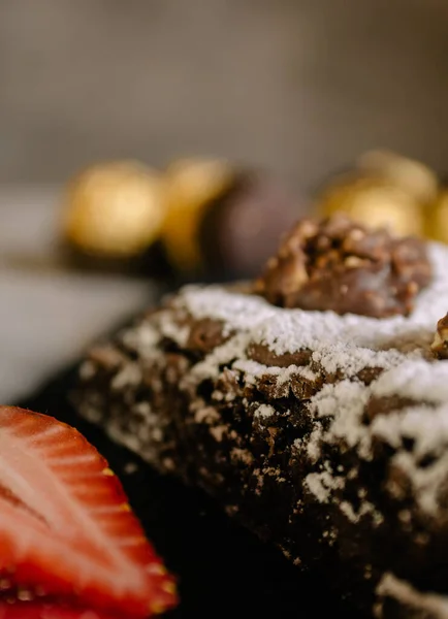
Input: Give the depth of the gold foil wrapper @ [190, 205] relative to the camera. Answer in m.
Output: 0.261
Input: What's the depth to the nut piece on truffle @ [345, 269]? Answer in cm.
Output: 18.1
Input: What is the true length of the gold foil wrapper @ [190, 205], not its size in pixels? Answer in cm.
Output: 2.8
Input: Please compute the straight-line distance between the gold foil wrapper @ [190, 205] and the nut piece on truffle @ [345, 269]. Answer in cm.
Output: 8.7
